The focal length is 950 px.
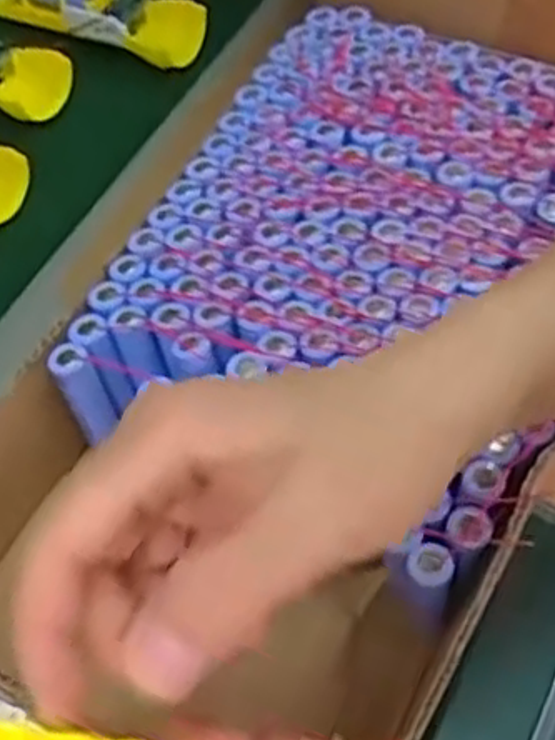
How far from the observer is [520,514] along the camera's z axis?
0.378m

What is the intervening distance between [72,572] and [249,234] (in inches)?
10.27

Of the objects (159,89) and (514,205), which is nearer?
(514,205)

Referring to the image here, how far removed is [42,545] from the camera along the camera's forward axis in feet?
0.798

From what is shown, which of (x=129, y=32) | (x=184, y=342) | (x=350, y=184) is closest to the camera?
(x=184, y=342)

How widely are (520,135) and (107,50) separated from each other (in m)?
0.291

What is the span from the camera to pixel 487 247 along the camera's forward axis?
0.461 meters

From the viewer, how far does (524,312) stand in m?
0.286

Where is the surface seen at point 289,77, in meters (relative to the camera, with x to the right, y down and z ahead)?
(0.006, -0.155, 0.526)

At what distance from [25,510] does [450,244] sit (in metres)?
0.241

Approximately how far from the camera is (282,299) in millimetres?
448

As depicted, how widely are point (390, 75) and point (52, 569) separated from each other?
1.222 ft

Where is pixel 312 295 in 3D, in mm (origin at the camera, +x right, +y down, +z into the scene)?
(16, -34, 449)

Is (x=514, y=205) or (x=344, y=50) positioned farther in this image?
(x=344, y=50)

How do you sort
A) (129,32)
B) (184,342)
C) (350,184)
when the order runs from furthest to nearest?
(129,32), (350,184), (184,342)

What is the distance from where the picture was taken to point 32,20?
0.670 meters

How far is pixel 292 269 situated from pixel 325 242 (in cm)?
2.3

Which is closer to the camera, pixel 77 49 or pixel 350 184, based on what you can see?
pixel 350 184

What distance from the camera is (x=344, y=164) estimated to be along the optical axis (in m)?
0.493

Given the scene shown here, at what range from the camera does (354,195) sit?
18.95 inches

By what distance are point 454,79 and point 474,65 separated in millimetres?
15

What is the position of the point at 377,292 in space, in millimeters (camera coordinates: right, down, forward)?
(47, -36, 450)

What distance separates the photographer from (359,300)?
1.469ft
